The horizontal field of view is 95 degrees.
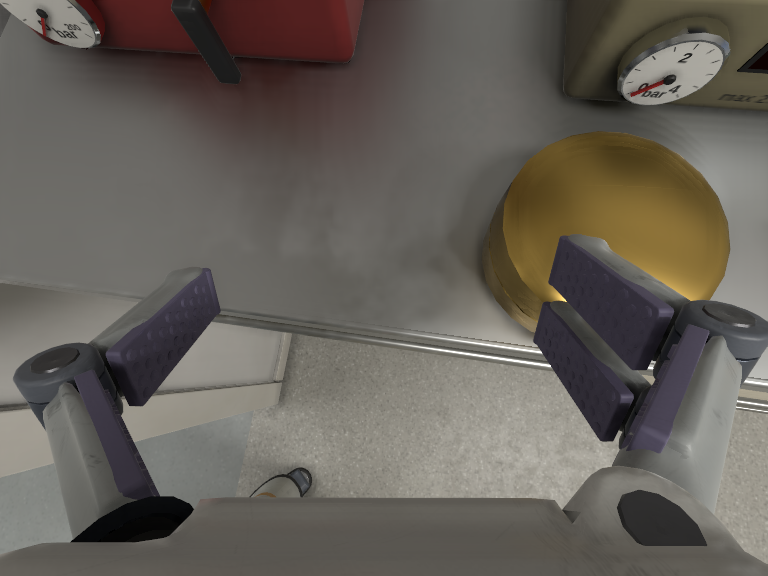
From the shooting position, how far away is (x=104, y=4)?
0.244m

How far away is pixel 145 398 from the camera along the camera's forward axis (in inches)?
3.67

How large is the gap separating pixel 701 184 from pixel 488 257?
102mm

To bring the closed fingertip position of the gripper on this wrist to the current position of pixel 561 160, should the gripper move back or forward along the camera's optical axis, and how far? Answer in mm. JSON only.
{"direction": "forward", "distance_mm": 45}

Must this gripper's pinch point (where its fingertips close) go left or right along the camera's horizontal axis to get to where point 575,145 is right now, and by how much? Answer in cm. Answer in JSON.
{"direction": "right", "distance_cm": 9.7}

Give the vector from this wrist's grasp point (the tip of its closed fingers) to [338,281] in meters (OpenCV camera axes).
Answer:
(-0.029, -0.005, 0.102)

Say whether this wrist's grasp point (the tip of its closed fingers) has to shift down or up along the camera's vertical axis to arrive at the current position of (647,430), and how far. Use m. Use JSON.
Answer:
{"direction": "down", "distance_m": 0.019}

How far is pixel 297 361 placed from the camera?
1121 millimetres

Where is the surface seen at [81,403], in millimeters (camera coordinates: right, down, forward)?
(-60, 23, 70)

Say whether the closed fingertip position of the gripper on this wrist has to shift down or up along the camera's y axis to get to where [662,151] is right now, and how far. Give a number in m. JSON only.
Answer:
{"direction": "up", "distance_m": 0.067}

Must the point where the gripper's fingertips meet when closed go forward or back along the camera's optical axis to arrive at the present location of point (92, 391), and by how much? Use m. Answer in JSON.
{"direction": "back", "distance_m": 0.058}

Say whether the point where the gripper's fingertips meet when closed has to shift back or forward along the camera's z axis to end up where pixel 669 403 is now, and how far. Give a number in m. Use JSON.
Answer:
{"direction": "back", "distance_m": 0.076}

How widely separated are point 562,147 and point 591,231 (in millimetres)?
46

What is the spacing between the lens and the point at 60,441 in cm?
6.7

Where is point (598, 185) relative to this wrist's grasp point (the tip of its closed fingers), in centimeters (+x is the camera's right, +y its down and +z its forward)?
(10.5, -5.0, 4.1)

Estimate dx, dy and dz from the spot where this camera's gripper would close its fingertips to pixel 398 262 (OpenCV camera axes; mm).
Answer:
(11, -18, 102)

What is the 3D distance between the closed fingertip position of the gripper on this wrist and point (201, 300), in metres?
0.061

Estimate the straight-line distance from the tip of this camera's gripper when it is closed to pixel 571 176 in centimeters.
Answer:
11.6

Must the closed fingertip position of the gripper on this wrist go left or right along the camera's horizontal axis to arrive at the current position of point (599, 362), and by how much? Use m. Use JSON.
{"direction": "right", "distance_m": 0.063}

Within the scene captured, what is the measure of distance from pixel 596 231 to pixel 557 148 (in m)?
0.047
